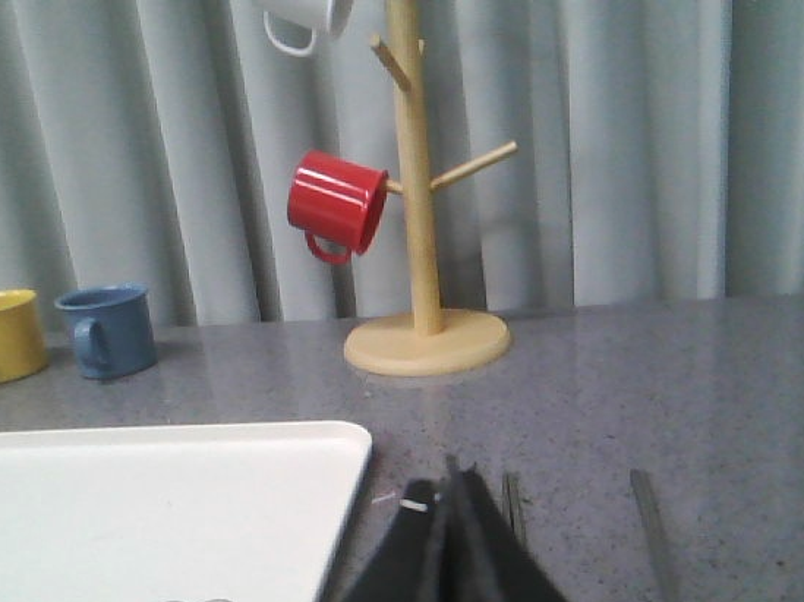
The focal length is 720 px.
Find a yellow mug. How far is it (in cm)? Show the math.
Pixel: (8, 350)
Endpoints: (3, 290), (10, 379)
Size in the image = √((10 − 3)² + (379 − 290)²) = 89 px
Actual size ≈ 8.6 cm
Distance from the camera = focal length × actual size / size in the image = 720 × 8.6 / 89 = 69.6 cm
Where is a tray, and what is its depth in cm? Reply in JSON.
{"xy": [151, 560], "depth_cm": 37.1}
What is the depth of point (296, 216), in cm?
59.9
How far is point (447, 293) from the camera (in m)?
0.74
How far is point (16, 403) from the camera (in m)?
0.59
